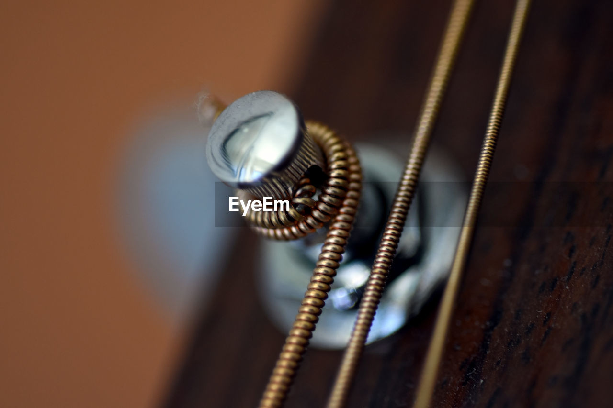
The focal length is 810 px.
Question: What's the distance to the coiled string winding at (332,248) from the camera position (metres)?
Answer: Approx. 0.057 metres.

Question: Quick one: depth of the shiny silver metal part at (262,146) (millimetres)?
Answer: Approx. 54 millimetres.

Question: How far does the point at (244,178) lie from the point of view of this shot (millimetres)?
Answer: Approx. 55 millimetres.

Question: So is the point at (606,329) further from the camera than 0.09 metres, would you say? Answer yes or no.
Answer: No.

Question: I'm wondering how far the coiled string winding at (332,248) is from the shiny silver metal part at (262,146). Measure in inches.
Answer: Approx. 0.4 inches.

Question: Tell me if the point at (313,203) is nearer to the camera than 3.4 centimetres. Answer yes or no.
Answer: No.

